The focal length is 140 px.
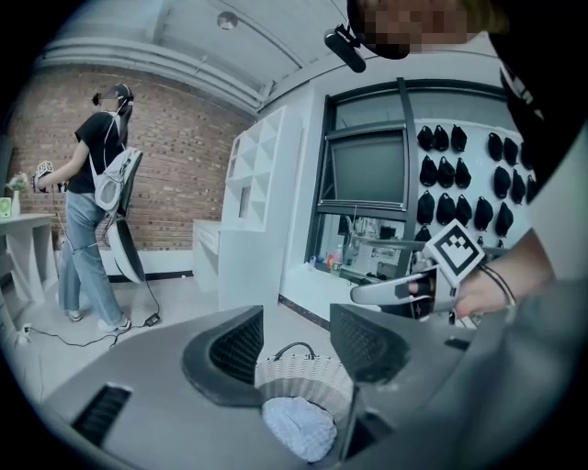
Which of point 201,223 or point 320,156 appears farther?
point 320,156

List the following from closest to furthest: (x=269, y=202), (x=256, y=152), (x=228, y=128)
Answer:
1. (x=269, y=202)
2. (x=256, y=152)
3. (x=228, y=128)

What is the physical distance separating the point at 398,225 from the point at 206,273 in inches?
76.06

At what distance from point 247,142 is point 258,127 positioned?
227 mm

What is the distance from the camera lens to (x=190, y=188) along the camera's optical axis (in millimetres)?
1425

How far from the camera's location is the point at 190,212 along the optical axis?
1.480 meters

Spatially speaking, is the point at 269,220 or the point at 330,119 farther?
the point at 330,119

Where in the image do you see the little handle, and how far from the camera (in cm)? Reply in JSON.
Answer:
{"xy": [294, 350], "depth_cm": 72.8}

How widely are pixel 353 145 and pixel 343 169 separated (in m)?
0.293

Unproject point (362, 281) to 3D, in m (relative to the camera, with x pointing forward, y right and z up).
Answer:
(1.118, 0.595, -0.407)

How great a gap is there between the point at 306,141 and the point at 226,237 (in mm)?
1155

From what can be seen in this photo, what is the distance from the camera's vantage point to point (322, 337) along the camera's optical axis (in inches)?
36.51

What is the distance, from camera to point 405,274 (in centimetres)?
88.1

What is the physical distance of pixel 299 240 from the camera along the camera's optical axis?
1.395 m

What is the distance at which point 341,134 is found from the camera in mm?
1232

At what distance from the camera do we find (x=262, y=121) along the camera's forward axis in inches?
47.05

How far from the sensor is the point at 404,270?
887 millimetres

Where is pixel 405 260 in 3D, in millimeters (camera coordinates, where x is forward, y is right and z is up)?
(884, 845, -191)
